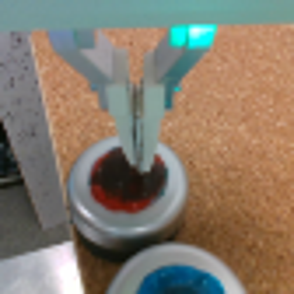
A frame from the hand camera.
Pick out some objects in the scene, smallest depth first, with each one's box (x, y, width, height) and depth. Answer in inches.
1. white round container: [108, 245, 137, 49], 6.8 in
2. silver round container: [66, 136, 123, 116], 7.4 in

